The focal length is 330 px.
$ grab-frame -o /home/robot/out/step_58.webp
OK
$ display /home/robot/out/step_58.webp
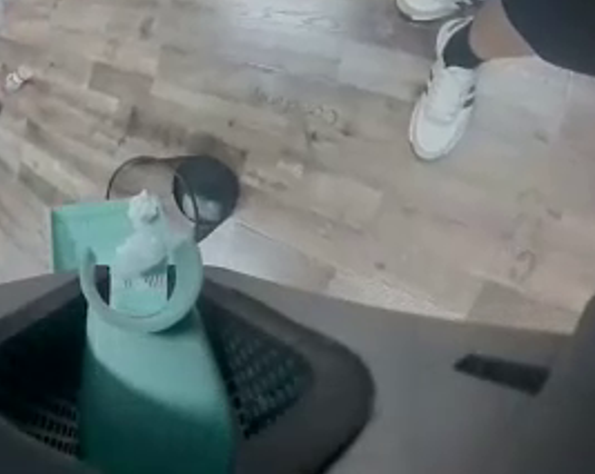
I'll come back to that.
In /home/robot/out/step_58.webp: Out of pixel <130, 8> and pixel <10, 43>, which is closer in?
Pixel <130, 8>, I think.
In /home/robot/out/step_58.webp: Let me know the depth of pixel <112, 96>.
Maybe 84.6 centimetres.
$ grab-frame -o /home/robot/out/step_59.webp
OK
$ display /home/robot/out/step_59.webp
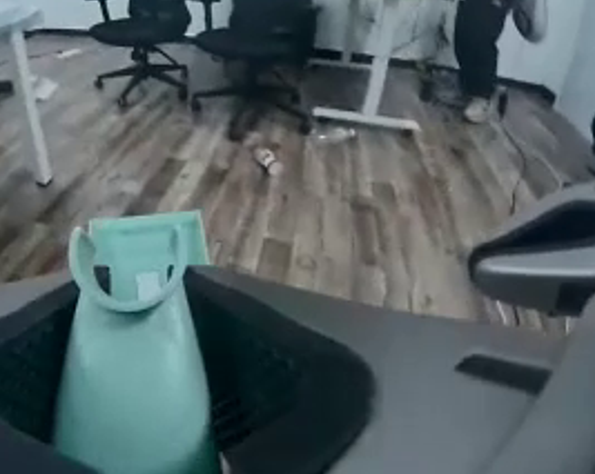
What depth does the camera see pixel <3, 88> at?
It's roughly 146.0 centimetres from the lens.
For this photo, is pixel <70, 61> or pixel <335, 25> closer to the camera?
Pixel <70, 61>, it seems.
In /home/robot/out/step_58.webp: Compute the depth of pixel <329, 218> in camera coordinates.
I'd say 83.3 centimetres.
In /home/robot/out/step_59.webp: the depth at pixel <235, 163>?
Roughly 147.5 centimetres.
